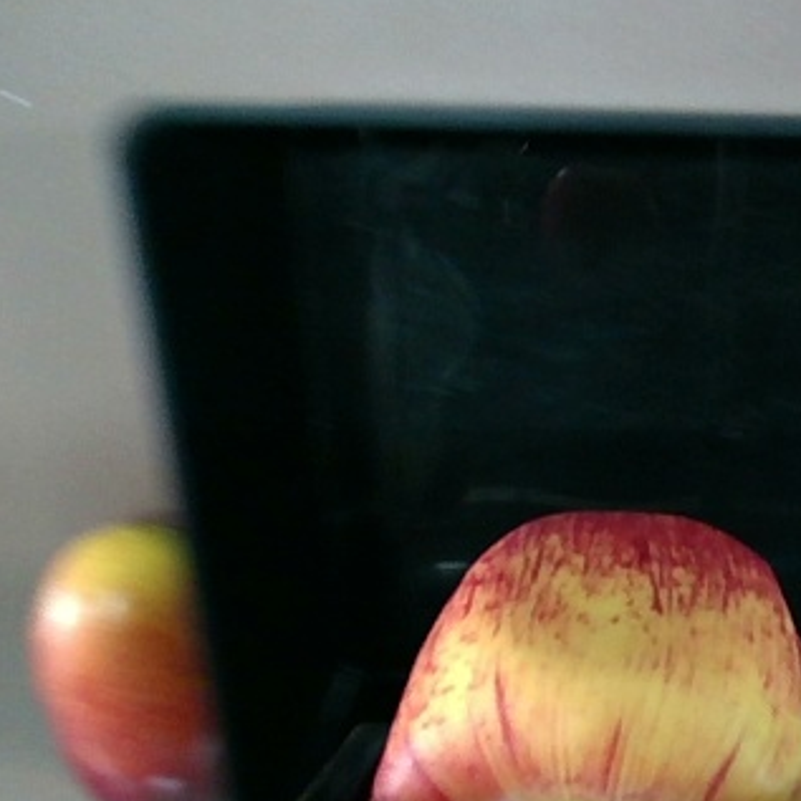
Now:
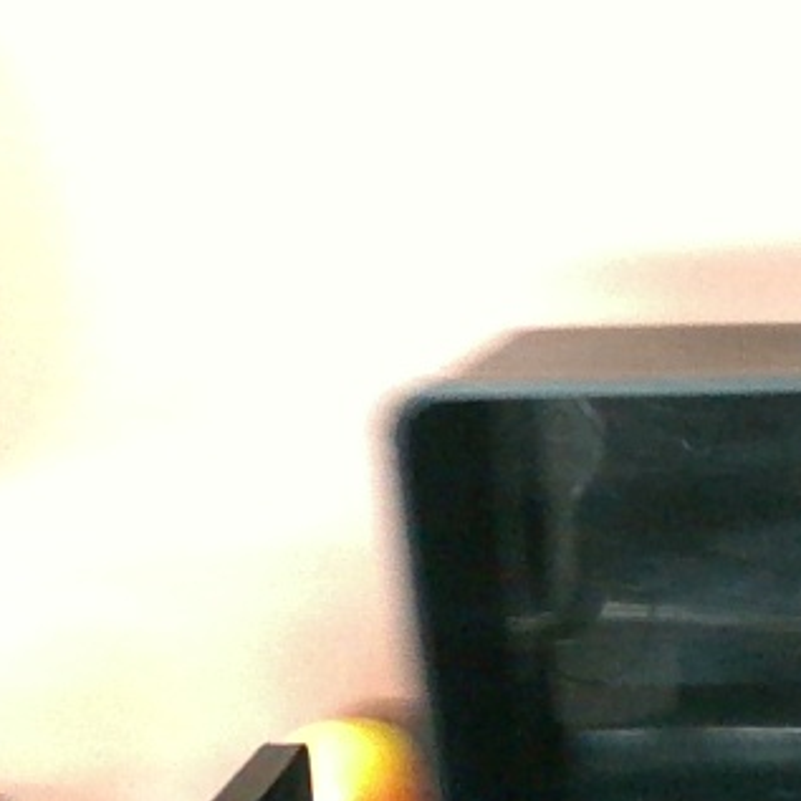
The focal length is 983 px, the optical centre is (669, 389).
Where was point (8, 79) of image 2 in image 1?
out of view
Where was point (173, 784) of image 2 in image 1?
out of view
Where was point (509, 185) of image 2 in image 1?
out of view
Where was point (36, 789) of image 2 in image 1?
out of view
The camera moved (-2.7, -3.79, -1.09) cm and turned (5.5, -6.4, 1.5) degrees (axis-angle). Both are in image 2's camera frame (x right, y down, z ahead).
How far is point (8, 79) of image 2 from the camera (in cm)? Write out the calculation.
Match in image 1: out of view, so can't triangulate
Estimated depth ≈ 31.5 cm
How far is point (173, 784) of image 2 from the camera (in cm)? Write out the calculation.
Match in image 1: out of view, so can't triangulate
Estimated depth ≈ 39.2 cm
